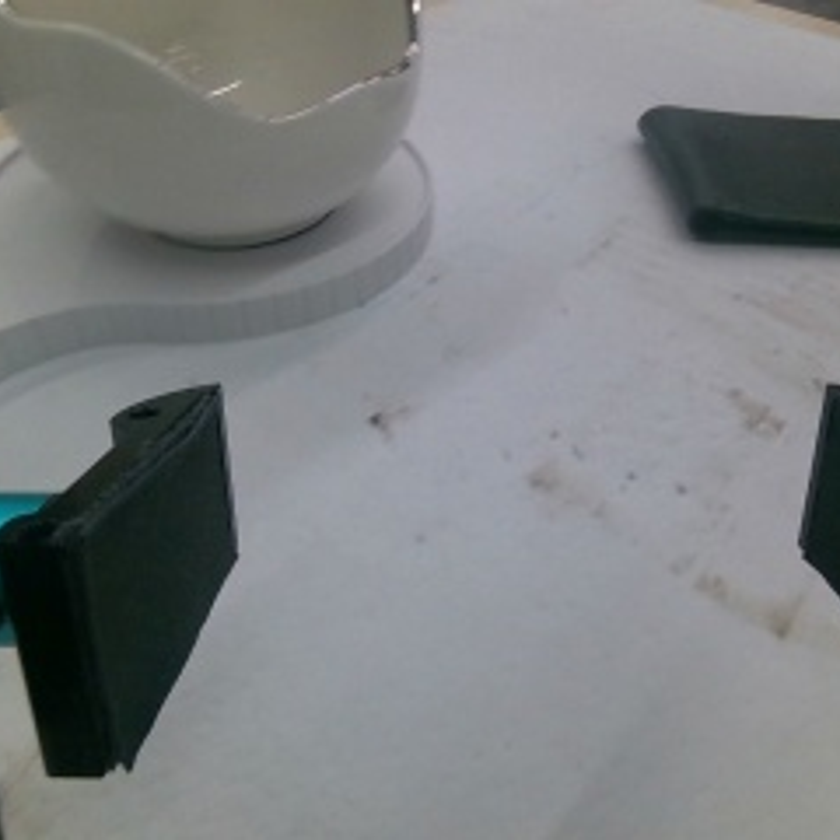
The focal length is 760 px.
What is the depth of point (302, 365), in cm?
24.0
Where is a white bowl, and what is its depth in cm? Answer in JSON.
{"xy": [211, 113], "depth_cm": 20.1}
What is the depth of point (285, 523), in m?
0.195
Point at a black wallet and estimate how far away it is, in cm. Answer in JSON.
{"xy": [778, 180], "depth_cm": 32.3}
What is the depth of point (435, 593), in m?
0.183
